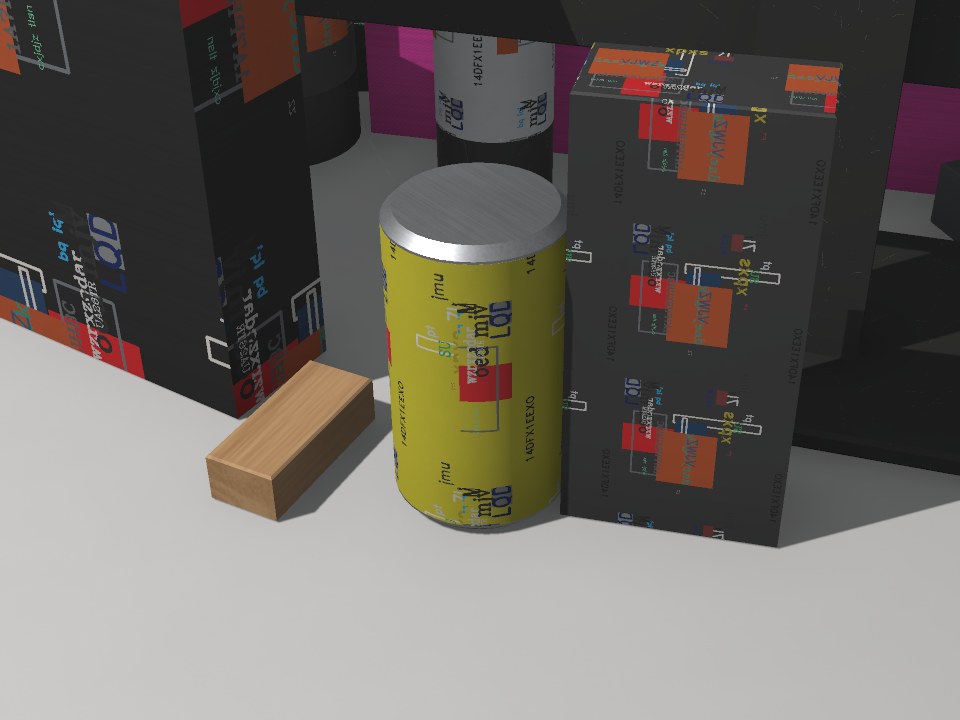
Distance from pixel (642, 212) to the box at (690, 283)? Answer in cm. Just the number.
3.0

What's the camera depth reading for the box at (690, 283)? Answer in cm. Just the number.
46.8

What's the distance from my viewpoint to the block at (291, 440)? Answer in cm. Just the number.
54.4

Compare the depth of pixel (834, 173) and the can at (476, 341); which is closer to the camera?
can at (476, 341)

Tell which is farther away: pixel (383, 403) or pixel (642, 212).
pixel (383, 403)

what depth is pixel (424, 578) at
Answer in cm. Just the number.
51.2

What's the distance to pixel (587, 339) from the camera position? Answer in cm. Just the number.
49.0

